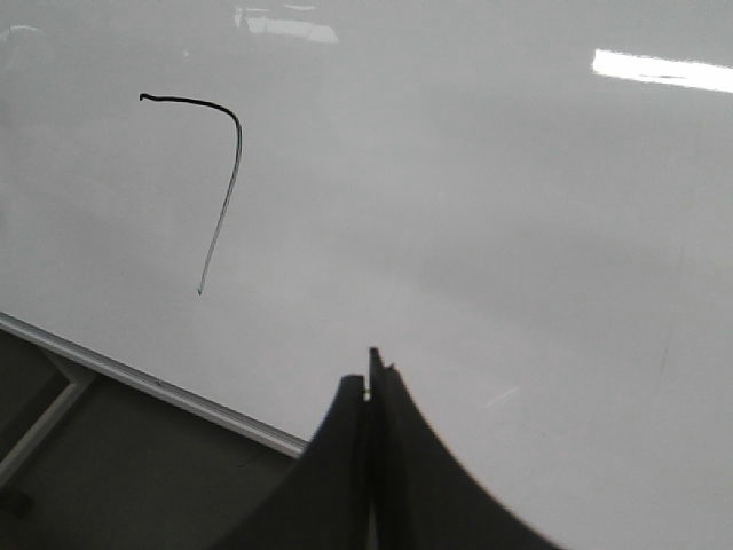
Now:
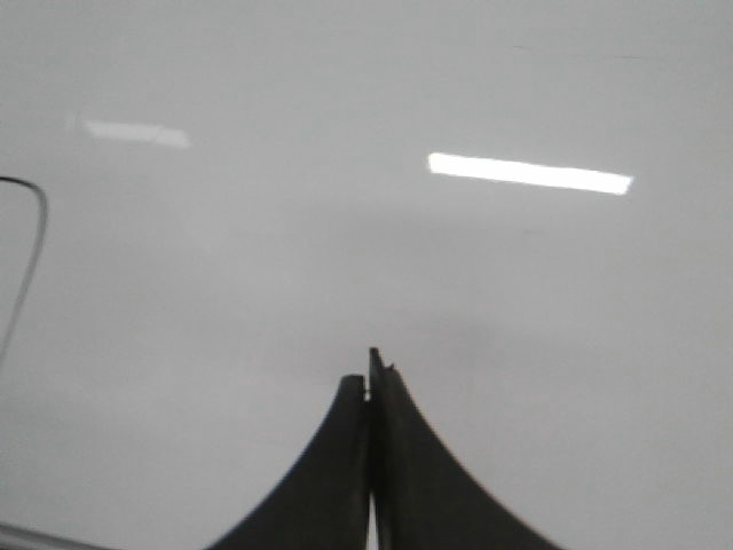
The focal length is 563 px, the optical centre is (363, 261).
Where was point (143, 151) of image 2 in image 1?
[339, 82]
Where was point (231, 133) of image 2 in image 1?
[429, 66]
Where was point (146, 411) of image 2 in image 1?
[327, 328]
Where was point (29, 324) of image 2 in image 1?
[229, 238]
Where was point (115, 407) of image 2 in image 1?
[300, 320]
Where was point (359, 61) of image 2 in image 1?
out of view
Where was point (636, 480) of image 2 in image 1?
out of view
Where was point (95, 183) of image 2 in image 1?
[292, 112]
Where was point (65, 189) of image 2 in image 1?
[265, 116]
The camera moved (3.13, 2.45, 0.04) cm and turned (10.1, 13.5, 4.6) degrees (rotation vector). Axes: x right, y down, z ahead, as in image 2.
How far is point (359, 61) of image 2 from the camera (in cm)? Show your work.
Same point in image 1: out of view, so can't triangulate
Depth ≈ 32.6 cm
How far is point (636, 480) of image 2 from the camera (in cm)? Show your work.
Same point in image 1: out of view, so can't triangulate
Depth ≈ 32.2 cm
